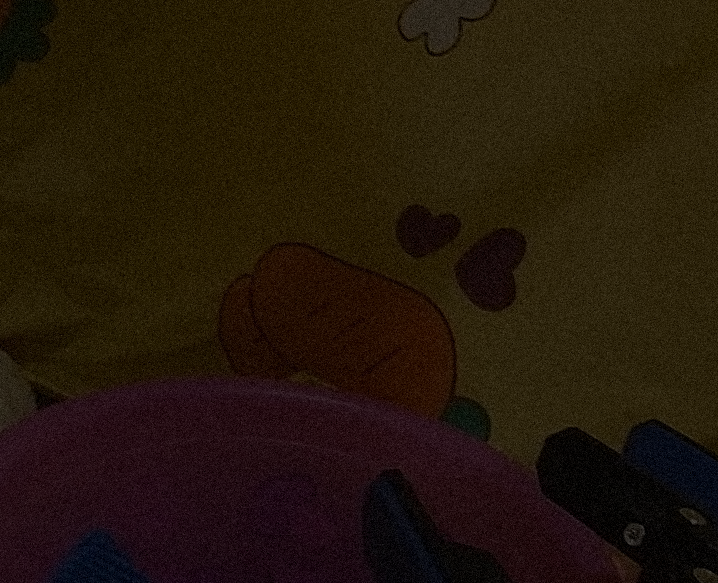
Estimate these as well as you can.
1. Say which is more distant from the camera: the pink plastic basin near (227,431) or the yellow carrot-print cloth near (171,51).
The yellow carrot-print cloth.
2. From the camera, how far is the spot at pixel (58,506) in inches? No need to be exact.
10 in.
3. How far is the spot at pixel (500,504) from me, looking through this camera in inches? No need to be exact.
11 in.
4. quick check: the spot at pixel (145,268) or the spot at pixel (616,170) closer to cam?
The spot at pixel (616,170).
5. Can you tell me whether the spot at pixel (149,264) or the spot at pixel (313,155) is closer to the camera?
The spot at pixel (313,155).
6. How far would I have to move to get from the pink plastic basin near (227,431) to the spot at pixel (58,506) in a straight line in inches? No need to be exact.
3 in.
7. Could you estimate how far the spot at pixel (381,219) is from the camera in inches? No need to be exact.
15 in.
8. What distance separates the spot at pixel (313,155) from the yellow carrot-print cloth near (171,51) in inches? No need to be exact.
5 in.
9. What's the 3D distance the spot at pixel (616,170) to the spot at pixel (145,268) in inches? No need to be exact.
13 in.
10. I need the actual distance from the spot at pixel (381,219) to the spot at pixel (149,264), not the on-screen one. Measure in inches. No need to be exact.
8 in.
